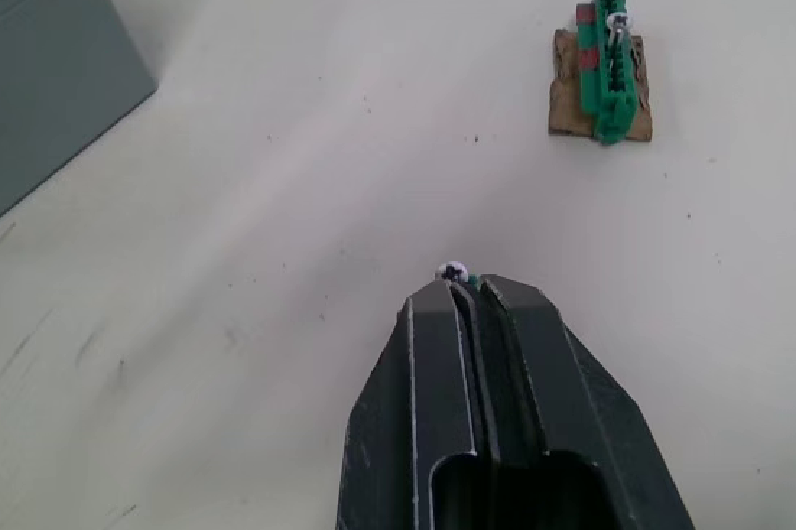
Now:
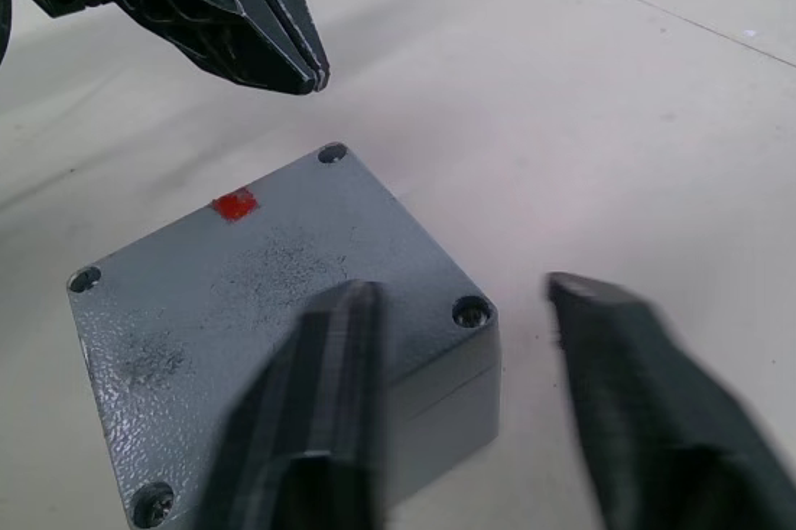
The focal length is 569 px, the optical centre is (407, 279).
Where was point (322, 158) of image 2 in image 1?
out of view
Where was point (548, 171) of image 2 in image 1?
out of view
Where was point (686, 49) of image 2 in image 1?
out of view
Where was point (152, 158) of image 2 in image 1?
out of view
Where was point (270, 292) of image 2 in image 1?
out of view
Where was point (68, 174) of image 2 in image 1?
out of view
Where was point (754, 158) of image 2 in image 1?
out of view
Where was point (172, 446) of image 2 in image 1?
out of view
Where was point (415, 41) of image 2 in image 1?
out of view
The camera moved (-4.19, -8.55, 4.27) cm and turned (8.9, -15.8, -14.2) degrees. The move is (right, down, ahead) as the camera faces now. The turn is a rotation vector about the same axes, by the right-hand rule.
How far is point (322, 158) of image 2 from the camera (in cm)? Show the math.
Match in image 1: out of view, so can't triangulate
Estimated depth ≈ 14.0 cm
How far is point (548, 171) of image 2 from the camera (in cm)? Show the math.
Match in image 1: out of view, so can't triangulate
Estimated depth ≈ 19.7 cm
